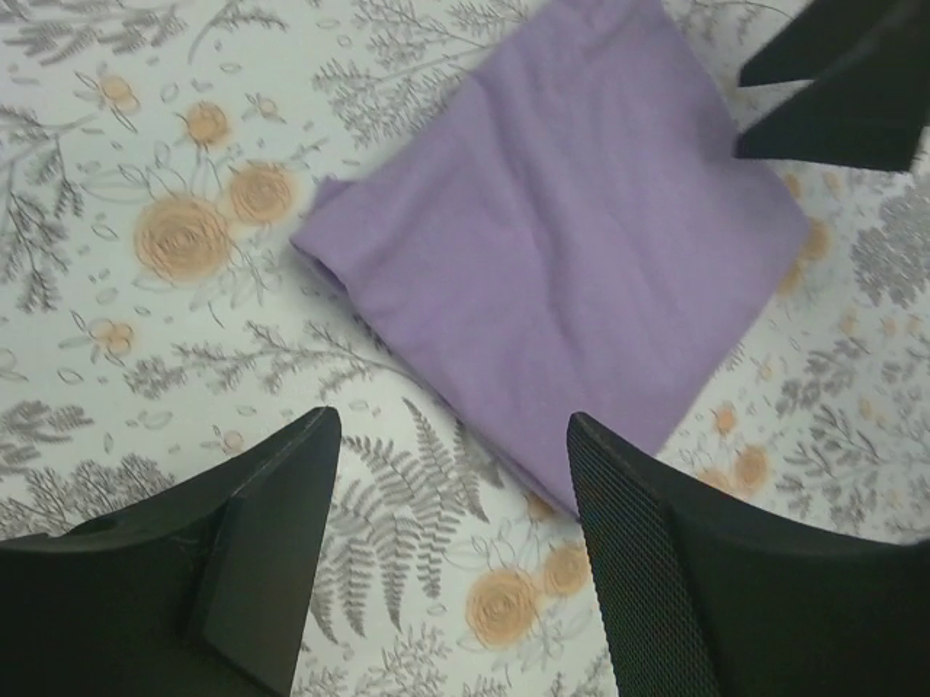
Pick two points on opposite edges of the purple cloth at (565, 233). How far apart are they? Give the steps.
True size ≈ 20.1 cm
Edges: (456, 97), (695, 395)
Size in the image = √((695 − 456)² + (395 − 97)²) = 382 px
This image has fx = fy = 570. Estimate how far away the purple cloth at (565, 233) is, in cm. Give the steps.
Distance = focal length × true size ÷ size in the image = 570 × 20.1 ÷ 382 = 30.0 cm
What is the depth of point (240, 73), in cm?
26.8
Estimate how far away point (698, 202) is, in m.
0.33
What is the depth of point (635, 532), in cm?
9.2
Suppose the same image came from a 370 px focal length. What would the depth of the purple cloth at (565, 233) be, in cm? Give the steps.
Distance = focal length × true size ÷ size in the image = 370 × 20.1 ÷ 382 = 19.5 cm
